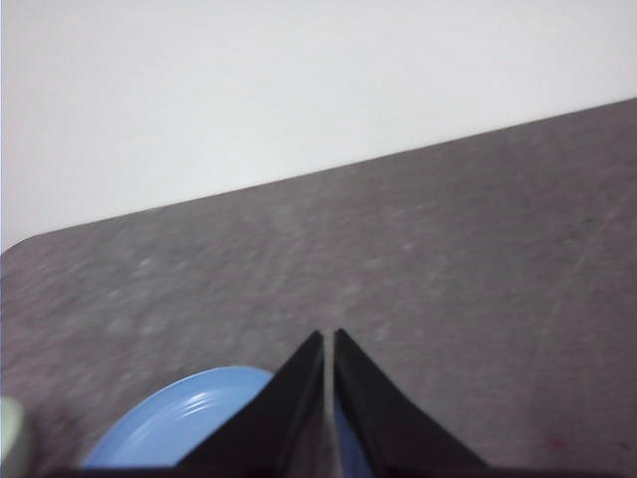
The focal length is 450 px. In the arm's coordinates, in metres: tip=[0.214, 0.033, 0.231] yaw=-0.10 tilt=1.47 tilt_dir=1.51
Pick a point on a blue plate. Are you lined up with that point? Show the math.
Blue plate: at (184, 419)
Where the gripper would land if lowered vertically: below the picture
Error right in the picture ≈ -0.198 m
Error up in the picture ≈ 0.181 m
Picture right, in the arm's axes = (cos(yaw), sin(yaw)) = (cos(-0.10), sin(-0.10)) = (0.995, -0.100)
Picture up, in the arm's axes = (-sin(yaw), cos(yaw)) = (0.100, 0.995)
Move = error right · picture right + error up · picture up = -0.198 · (0.995, -0.100) + 0.181 · (0.100, 0.995) = (-0.179, 0.200) m
New position = tip + move = (0.214, 0.033) + (-0.179, 0.200) = (0.035, 0.233) m
Length of the move = √((-0.179)² + 0.200²) = 0.268 m
Lined up (within 0.02 m)? 0.268 ≥ 0.02, so no
